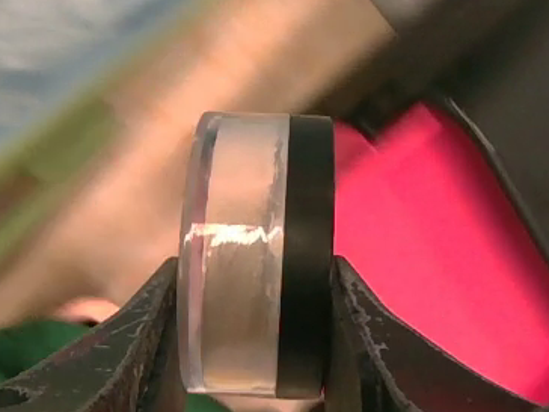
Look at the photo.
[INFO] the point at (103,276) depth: 38 cm.
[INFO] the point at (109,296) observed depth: 38 cm.
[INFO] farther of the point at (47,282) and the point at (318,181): The point at (47,282).
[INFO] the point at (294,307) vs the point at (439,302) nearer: The point at (294,307).
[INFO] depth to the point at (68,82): 32 cm.
